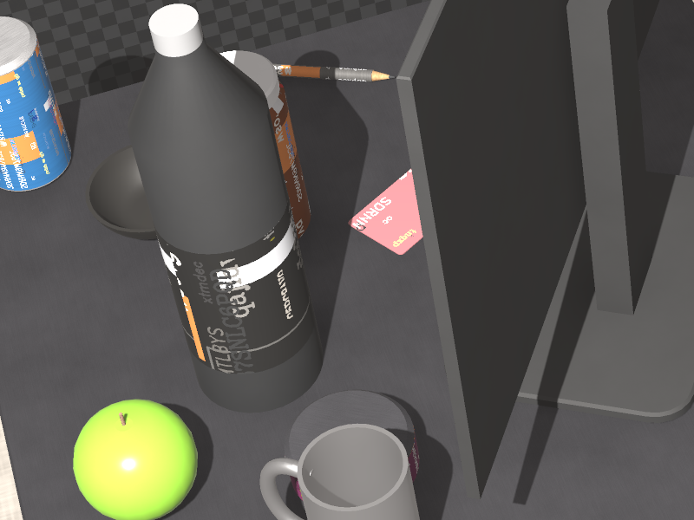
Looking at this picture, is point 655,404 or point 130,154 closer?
point 655,404

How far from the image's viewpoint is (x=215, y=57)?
4.930 ft

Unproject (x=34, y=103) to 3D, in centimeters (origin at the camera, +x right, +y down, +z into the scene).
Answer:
(-22.6, -11.3, 180.1)

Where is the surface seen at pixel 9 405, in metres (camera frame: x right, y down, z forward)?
(-0.231, 0.100, 1.709)

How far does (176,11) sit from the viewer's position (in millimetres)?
1487

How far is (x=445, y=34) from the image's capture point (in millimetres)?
1266

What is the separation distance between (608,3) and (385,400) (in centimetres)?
30.8

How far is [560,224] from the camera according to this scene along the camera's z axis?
5.102 feet

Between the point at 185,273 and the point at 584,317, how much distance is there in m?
0.280

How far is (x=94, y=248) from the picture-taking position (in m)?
1.804

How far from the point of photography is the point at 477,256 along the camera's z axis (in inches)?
54.37

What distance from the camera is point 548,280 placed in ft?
5.069

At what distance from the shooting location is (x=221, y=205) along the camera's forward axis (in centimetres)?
153.3

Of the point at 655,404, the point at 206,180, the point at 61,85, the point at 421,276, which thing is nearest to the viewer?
the point at 206,180

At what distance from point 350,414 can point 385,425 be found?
0.026 metres

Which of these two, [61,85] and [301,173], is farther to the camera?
[61,85]
